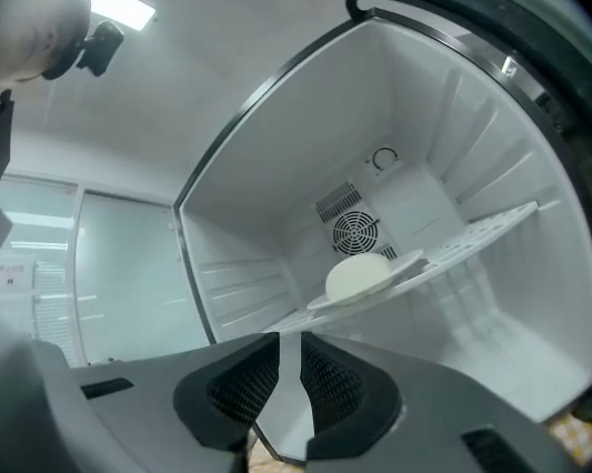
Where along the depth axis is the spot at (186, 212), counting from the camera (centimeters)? 24.5 cm.
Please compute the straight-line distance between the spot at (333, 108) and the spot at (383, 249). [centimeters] 23.3 cm.
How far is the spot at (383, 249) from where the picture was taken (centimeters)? 27.8 cm.
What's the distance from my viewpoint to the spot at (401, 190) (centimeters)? 26.8 cm.
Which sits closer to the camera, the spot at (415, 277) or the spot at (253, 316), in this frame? The spot at (415, 277).
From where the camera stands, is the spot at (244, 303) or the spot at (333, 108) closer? The spot at (333, 108).
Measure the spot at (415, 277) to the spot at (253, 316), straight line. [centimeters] 22.5 cm.
